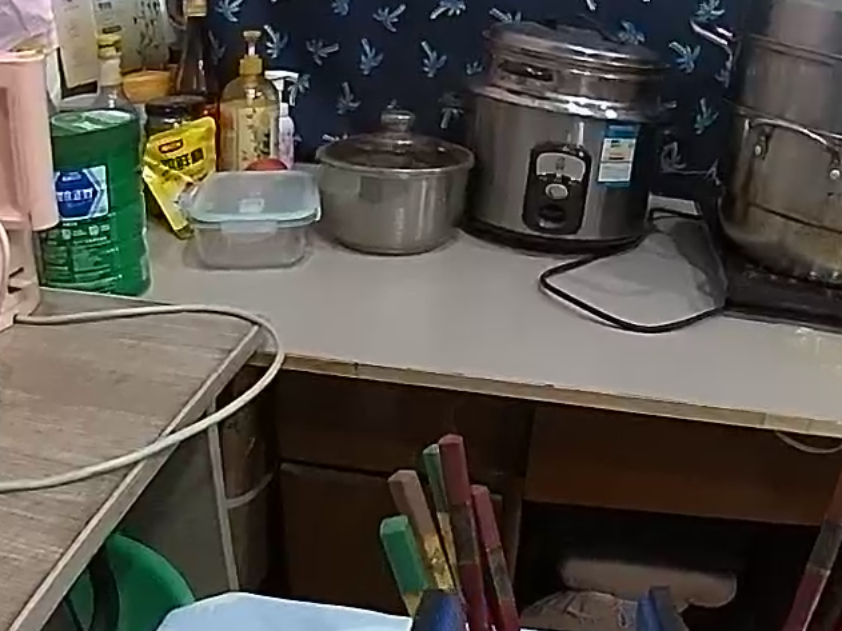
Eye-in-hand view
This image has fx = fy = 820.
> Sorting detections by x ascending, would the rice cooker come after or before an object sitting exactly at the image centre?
after
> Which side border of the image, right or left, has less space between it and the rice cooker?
right
